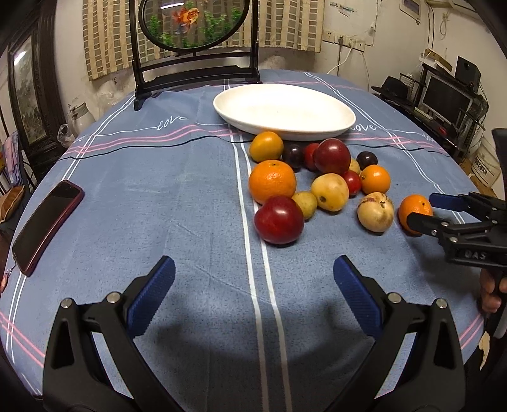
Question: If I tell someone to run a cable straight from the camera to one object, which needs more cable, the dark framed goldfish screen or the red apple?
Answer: The dark framed goldfish screen

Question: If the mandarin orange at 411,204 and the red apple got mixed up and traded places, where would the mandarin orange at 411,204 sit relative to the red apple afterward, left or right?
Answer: Left

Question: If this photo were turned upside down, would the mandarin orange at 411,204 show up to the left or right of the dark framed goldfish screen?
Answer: Left

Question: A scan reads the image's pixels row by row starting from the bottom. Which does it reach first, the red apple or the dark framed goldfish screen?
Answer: The red apple

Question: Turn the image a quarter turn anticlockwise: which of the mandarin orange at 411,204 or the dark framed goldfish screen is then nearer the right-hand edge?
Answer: The mandarin orange

